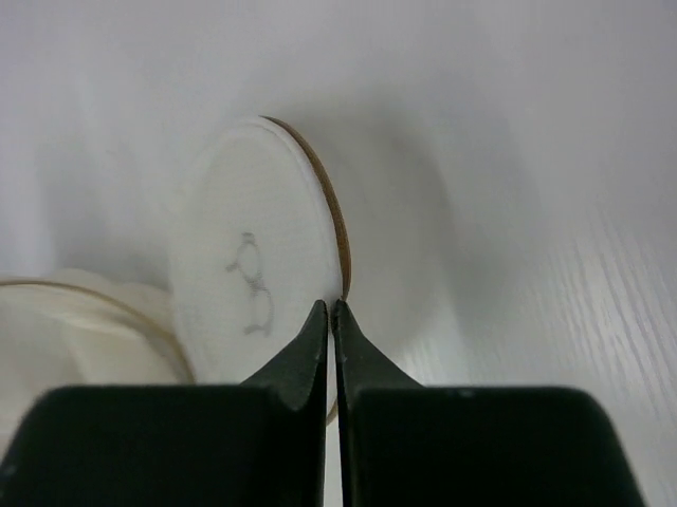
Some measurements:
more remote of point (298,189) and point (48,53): Point (48,53).
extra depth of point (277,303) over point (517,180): 35 millimeters.
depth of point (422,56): 204 millimeters.
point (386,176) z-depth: 214 millimeters.
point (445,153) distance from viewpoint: 202 millimeters.
